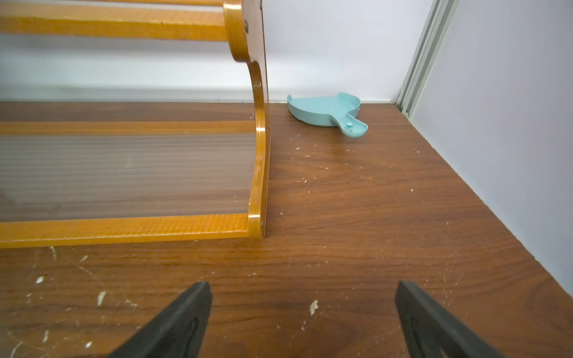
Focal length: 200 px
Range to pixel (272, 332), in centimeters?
14.7 cm

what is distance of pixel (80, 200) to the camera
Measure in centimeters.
22.4 cm

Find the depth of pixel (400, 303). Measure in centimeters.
9.3 cm

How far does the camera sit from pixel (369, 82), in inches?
18.1 in

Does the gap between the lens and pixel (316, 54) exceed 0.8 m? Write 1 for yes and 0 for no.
0

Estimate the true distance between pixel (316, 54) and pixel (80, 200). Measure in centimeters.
43.2 cm

